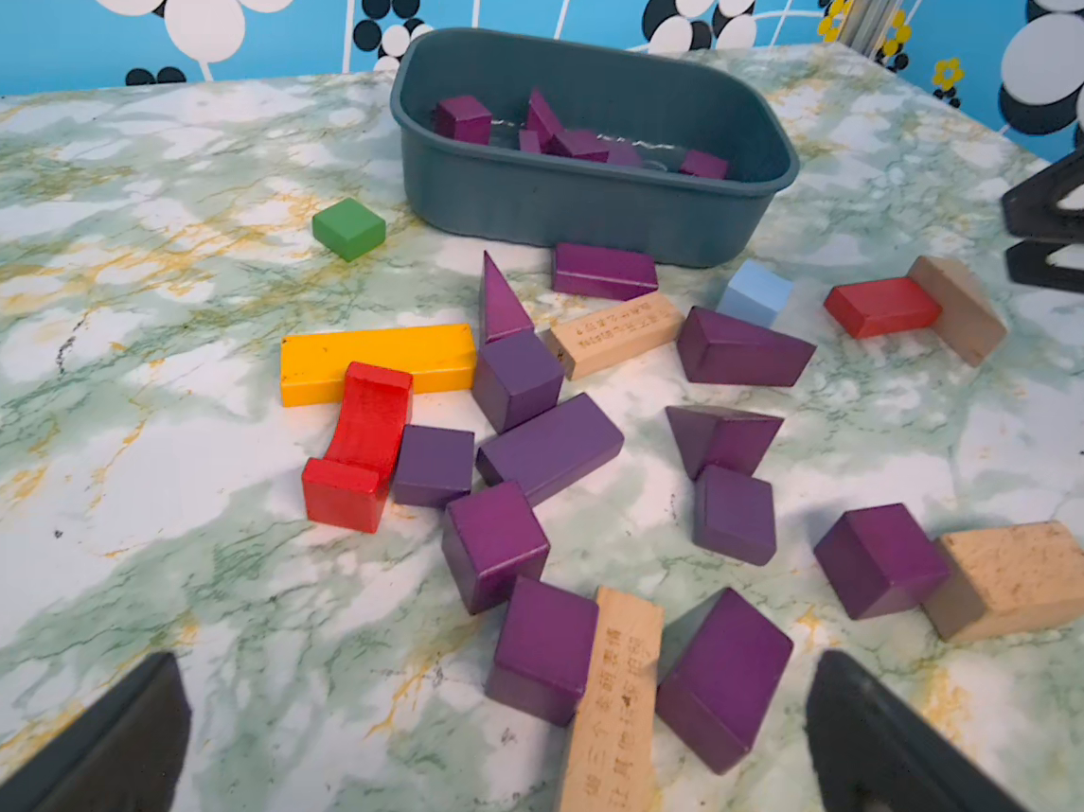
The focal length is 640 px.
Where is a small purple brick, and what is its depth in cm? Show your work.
Pixel: (539, 664)
Edges: (499, 639), (589, 664)
Span in pixels = sqrt((589 - 499)^2 + (664 - 639)^2) = 93 px
True span ≈ 3.0 cm
Distance = focal length * true span / span in pixels = 640 * 3.0 / 93 = 20.6 cm
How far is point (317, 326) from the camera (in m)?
0.33
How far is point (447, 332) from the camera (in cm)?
31.7
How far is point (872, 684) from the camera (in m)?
0.09
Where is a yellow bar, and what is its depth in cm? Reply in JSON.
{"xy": [437, 353], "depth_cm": 30.6}
